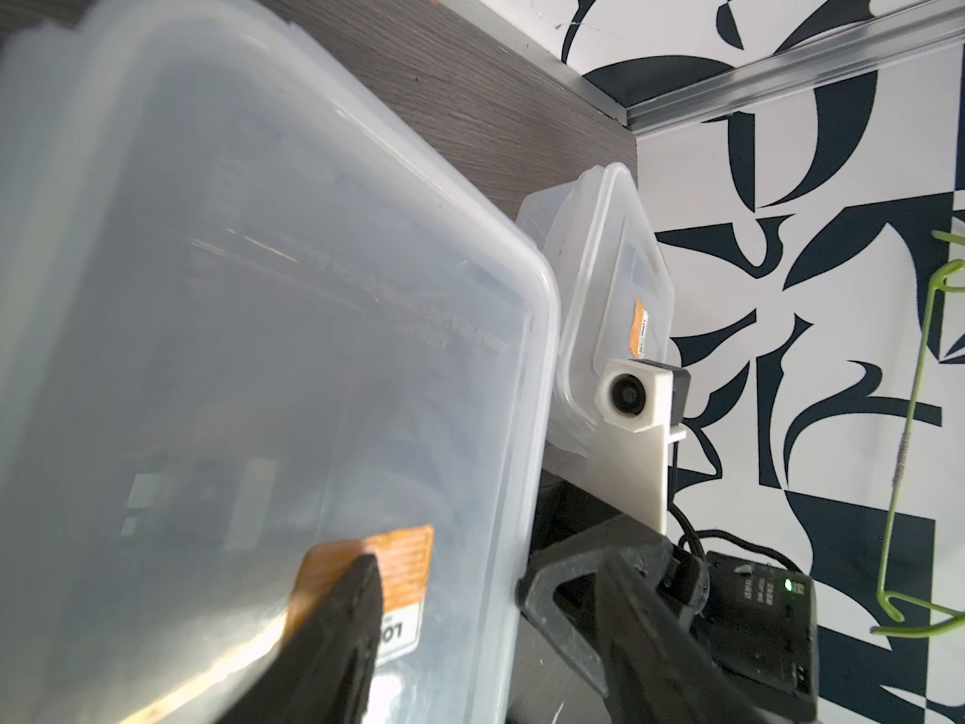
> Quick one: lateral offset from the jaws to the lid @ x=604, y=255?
Right 8.0 centimeters
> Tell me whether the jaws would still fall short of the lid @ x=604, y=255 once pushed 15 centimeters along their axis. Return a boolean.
True
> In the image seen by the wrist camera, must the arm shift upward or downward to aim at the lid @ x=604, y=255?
Up
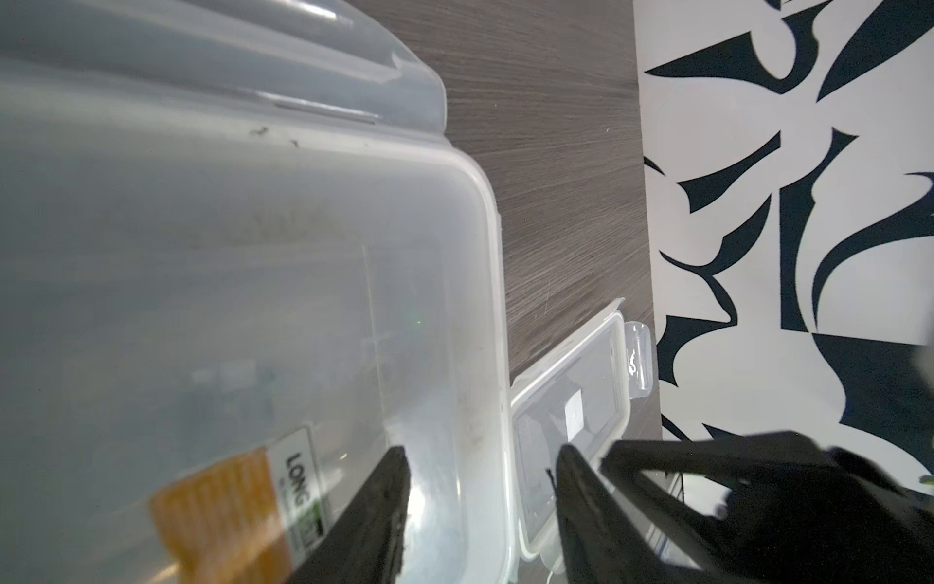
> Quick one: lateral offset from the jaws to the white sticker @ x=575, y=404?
Right 9.8 centimeters
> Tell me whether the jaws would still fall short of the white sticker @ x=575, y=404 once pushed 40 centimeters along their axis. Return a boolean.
False
